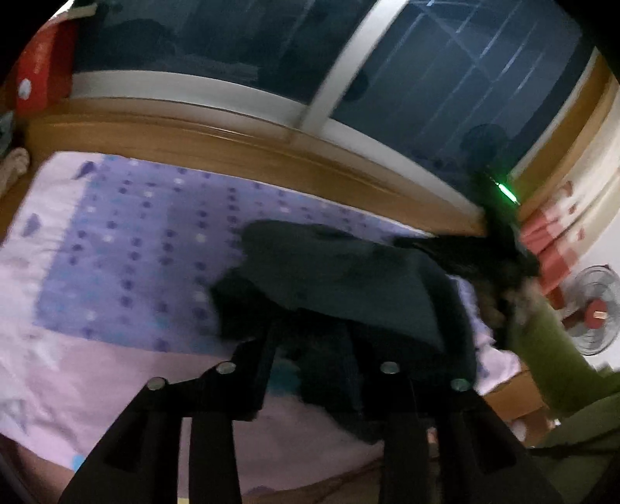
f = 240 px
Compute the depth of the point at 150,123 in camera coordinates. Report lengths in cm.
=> 25.9 cm
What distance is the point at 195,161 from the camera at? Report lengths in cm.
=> 31.8 cm
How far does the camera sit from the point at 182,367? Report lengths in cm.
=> 18.7 cm
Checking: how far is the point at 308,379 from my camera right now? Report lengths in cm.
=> 22.8 cm
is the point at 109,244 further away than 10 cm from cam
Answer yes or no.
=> Yes
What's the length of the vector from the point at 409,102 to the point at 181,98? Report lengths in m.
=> 0.451 m
